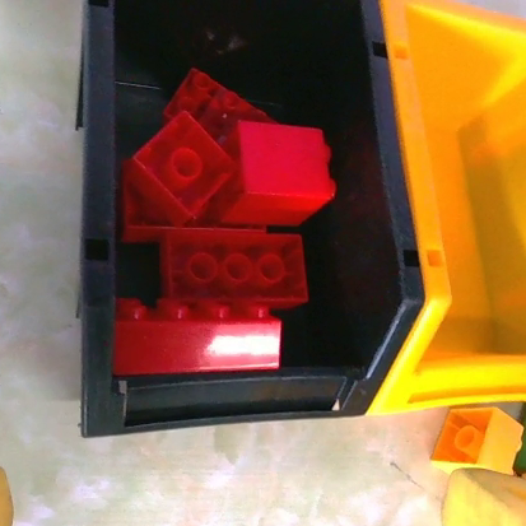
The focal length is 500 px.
Suppose the picture is shown in a mirror. Does the orange bin near column 521, row 222 then appear on the right?
no
Which way should the camera turn, right or left, for the orange bin near column 521, row 222 to leave the frame before whatever is at the centre of the current view does?
left
